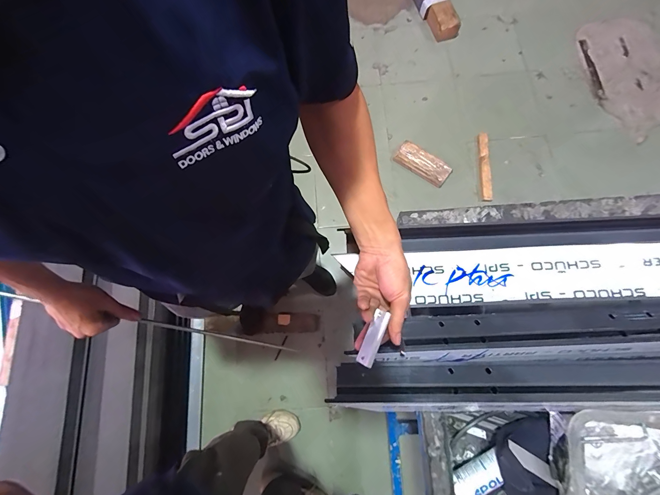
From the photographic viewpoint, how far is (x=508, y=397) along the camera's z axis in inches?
17.69

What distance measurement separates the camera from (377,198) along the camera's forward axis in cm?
38.9

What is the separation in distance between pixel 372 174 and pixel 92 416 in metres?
1.232

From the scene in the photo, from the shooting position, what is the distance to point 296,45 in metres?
0.200

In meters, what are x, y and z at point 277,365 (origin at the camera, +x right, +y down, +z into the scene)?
(-0.235, 0.530, 1.322)

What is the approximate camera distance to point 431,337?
0.492 metres

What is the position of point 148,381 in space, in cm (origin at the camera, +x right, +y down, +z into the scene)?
(-63.2, 46.7, 102.3)

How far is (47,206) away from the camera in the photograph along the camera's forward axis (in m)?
0.183

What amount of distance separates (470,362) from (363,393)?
188 mm

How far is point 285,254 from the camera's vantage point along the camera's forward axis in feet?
1.649

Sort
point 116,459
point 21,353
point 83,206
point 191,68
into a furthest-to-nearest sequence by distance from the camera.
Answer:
point 21,353, point 116,459, point 83,206, point 191,68

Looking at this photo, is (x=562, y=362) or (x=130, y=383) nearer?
(x=562, y=362)

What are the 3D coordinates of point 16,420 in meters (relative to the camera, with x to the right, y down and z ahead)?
(-1.175, 0.648, 1.100)

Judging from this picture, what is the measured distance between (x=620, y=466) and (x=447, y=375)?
13.89 inches

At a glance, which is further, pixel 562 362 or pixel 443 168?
pixel 443 168

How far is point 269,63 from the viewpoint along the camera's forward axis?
19.1cm

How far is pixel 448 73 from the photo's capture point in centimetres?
168.0

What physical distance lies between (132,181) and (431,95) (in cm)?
180.1

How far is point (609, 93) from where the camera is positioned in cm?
155.2

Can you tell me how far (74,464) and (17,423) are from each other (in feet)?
1.224

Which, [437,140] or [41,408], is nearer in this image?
[41,408]

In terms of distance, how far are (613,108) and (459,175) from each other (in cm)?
94.0

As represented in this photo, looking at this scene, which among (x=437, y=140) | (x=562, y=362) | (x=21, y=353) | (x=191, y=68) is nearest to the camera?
(x=191, y=68)
